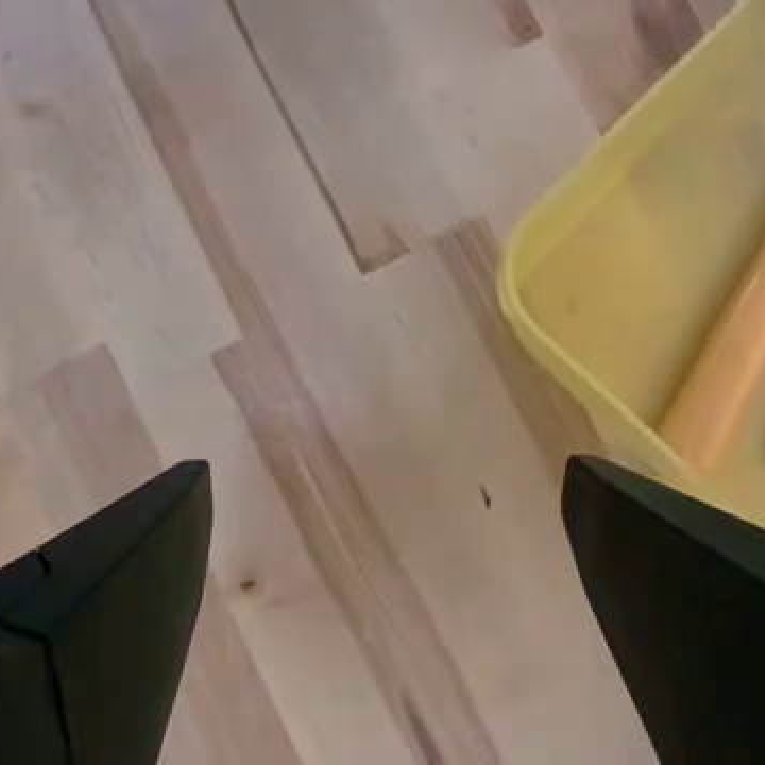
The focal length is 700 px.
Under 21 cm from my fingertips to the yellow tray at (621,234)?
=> Yes
